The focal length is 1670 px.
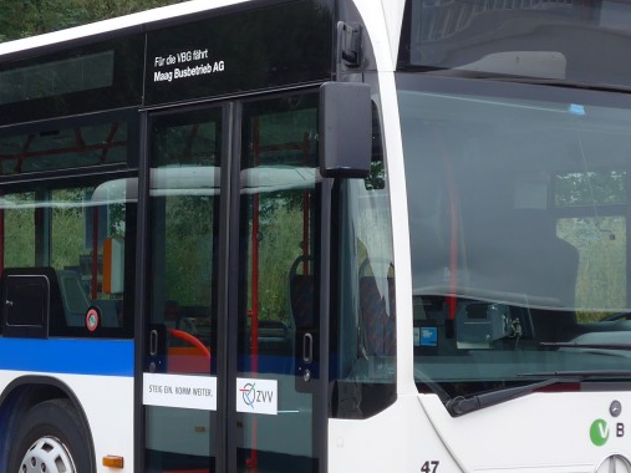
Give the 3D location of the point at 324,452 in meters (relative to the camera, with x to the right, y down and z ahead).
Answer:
(0.03, 0.91, 7.04)

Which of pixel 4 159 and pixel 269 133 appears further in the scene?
pixel 4 159

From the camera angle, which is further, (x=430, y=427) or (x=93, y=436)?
(x=93, y=436)

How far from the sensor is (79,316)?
8628 mm

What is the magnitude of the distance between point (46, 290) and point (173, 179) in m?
1.26

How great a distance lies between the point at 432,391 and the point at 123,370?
192cm

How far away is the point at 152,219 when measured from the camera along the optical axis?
8181mm

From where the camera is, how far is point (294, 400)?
285 inches

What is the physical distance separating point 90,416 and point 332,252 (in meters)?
2.03

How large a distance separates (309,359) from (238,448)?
2.09 feet

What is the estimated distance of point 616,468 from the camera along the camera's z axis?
24.7 feet

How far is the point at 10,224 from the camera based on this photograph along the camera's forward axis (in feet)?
30.3

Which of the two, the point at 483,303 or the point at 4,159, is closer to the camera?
the point at 483,303

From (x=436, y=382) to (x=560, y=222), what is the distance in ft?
3.42

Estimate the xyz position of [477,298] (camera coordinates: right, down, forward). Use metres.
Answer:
(0.68, 0.26, 7.15)

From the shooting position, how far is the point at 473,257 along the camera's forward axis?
7.17 m

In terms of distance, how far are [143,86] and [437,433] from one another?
8.30ft

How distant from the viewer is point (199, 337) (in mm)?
7805

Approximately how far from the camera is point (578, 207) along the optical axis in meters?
7.57

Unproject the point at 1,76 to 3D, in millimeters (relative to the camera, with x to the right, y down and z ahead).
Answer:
(-1806, -922, 9497)

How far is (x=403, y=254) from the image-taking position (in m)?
6.93
